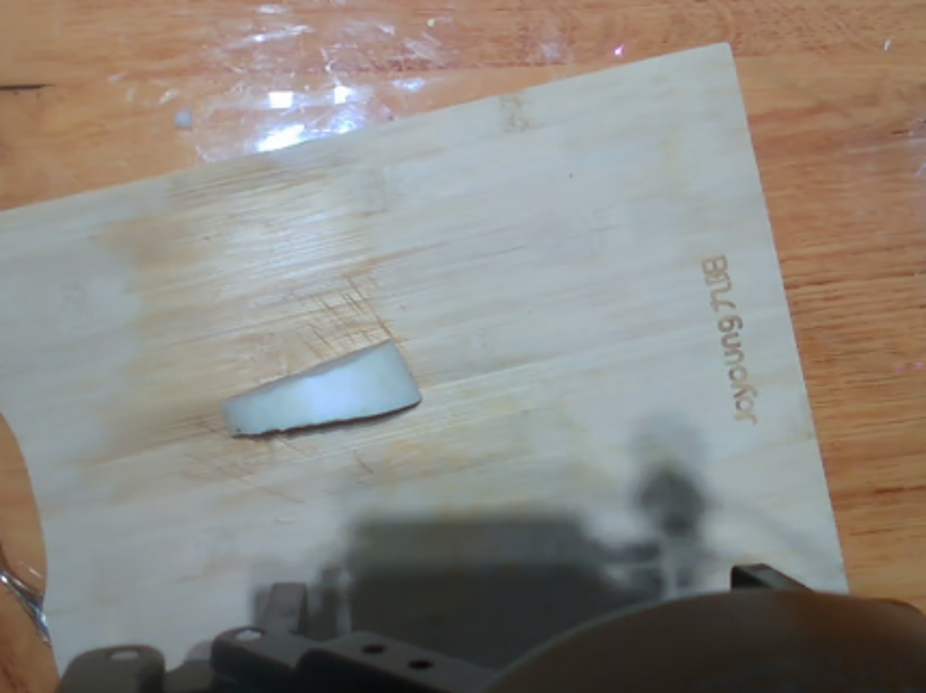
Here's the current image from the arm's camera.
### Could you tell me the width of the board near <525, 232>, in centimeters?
Something like 21.5 cm.

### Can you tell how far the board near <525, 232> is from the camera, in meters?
That's 0.407 m.

